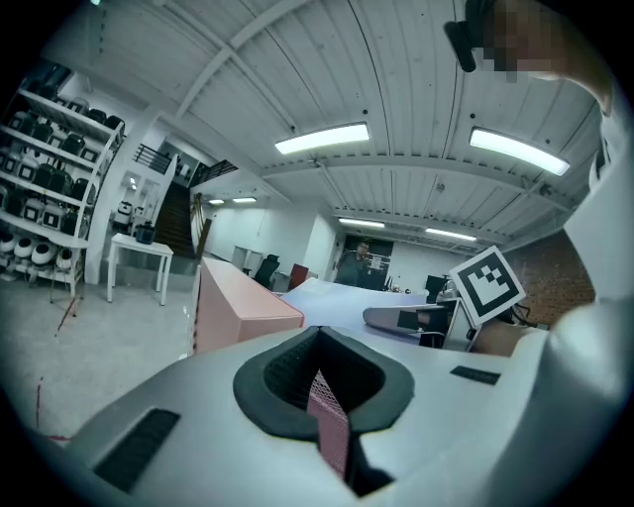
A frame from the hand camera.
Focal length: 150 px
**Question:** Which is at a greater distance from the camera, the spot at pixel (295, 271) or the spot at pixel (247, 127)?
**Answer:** The spot at pixel (295, 271).

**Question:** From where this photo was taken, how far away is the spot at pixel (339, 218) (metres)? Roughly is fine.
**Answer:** Approx. 4.0 metres.

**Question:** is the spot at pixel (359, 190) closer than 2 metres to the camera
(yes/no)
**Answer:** No.

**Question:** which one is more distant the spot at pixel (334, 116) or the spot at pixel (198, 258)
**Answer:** The spot at pixel (198, 258).

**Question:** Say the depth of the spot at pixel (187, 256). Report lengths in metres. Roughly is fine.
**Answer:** Approx. 3.6 metres.

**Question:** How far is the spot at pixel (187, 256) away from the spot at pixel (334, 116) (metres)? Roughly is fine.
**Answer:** Approx. 5.0 metres.

